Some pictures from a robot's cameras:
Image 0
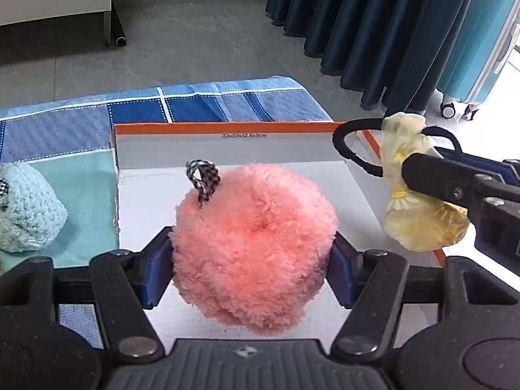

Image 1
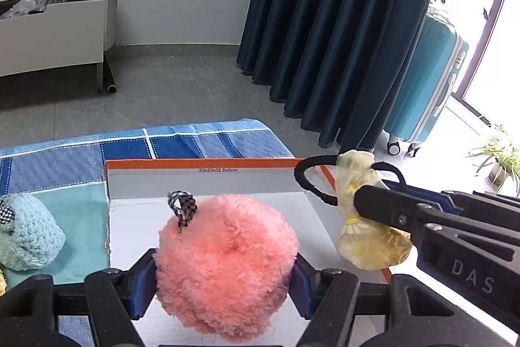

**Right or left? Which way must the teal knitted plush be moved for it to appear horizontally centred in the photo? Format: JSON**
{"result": "right"}

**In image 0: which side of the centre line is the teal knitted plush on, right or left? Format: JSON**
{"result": "left"}

